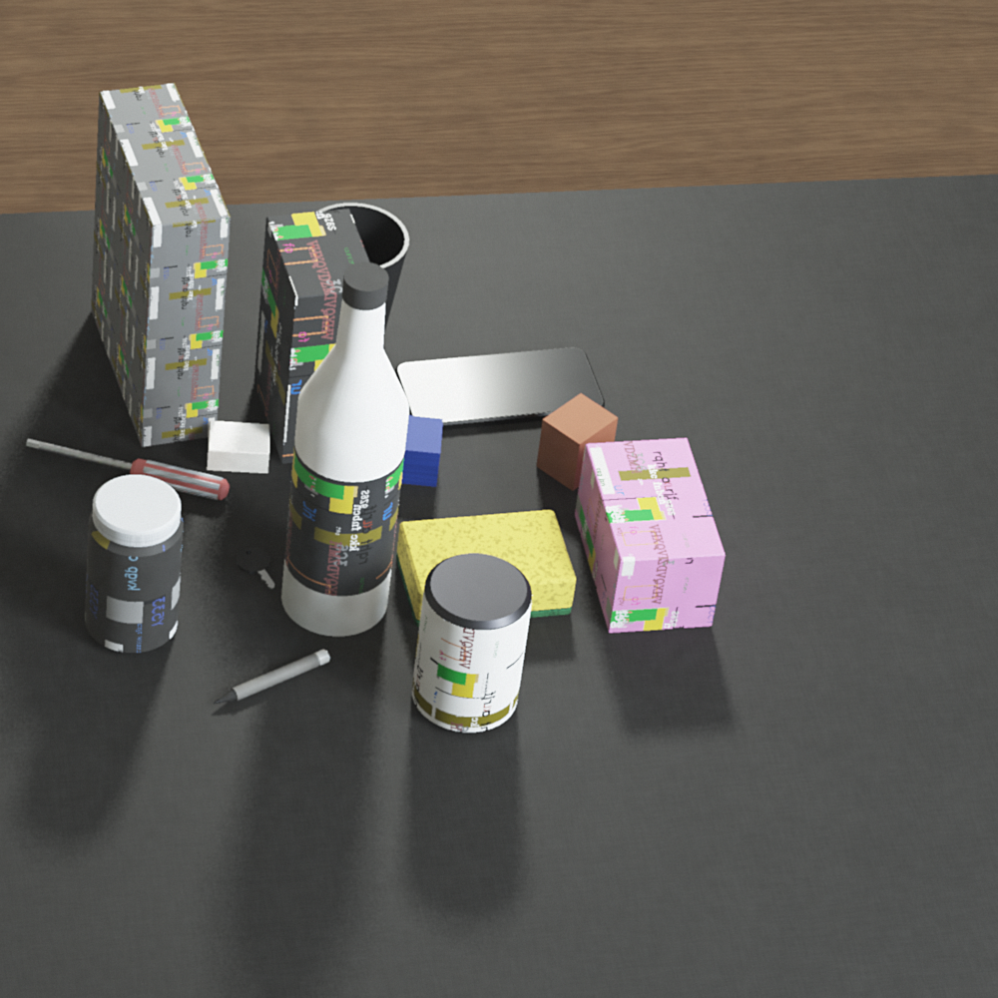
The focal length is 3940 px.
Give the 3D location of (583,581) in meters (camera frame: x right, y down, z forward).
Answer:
(0.061, 0.060, 2.854)

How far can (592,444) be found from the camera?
9.364 feet

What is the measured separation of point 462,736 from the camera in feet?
8.96

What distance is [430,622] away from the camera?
2677 mm

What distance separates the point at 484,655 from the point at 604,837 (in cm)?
14.8

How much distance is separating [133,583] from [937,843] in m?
0.58

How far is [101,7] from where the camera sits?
4.72m

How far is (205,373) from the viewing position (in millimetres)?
2880

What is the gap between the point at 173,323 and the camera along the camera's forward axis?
283.6cm

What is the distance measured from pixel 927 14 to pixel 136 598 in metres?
2.40

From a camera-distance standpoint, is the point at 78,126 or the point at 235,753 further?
the point at 78,126

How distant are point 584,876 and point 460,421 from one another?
448 millimetres

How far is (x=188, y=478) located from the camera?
2869 millimetres

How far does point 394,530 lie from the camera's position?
275.7 centimetres

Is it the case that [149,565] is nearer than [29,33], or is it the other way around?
[149,565]

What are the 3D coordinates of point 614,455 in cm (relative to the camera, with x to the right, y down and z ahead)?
(8.3, -3.1, 284.8)
